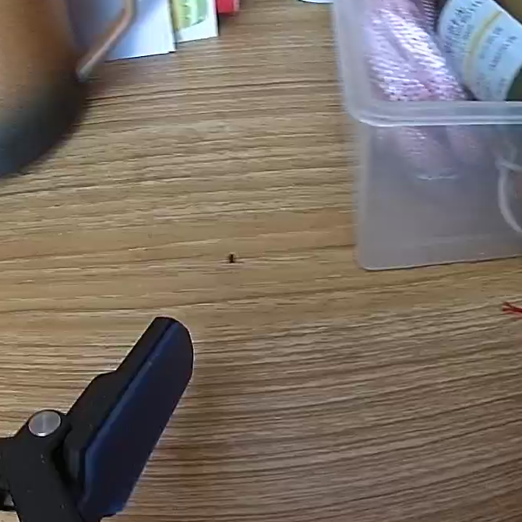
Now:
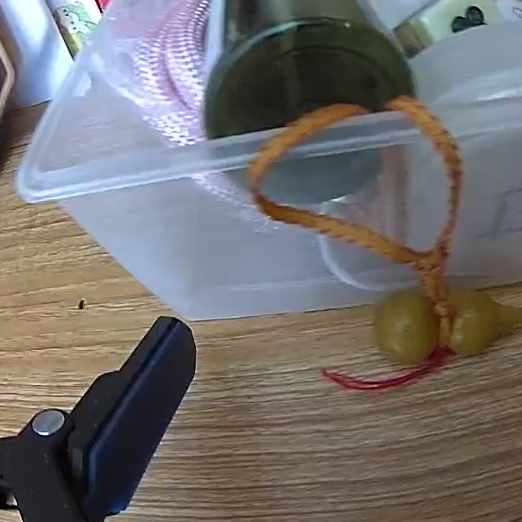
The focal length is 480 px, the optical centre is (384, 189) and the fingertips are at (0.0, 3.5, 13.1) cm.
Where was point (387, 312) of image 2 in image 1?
out of view
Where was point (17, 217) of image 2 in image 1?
[118, 169]
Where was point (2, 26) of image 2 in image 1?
out of view
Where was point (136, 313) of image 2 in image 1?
[305, 266]
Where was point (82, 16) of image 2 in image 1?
out of view
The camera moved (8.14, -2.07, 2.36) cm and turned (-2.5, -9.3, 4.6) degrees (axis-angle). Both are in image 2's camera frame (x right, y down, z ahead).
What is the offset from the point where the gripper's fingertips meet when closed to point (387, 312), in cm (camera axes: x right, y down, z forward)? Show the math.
In image 1: out of view, so can't triangulate
Estimated depth ≈ 11.7 cm
Right of the camera = (x − centre x) × depth / focal length = (387 − 384) × 11.7 / 480 = 0.1 cm
Down from the camera = (y − centre y) × depth / focal length = (312 − 189) × 11.7 / 480 = 3.0 cm
From the fingertips = (right, down, depth) − fingertips = (0.1, 3.0, 11.7) − (0.0, 3.5, 13.1) = (0.1, -0.5, -1.4) cm
Would the fingertips close on that exact spot? yes
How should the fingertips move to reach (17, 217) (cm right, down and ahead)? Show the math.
In image 1: (118, 169)
Lens distortion: too large to triangulate
Estimated depth ≈ 16.6 cm
Right of the camera ≈ -16.2 cm
Down from the camera ≈ 1.3 cm
From the fingertips = (right, down, depth) − fingertips = (-16.2, 1.3, 16.6) − (0.0, 3.5, 13.1) = (-16.2, -2.2, 3.5) cm
Would the fingertips close on that exact spot? no
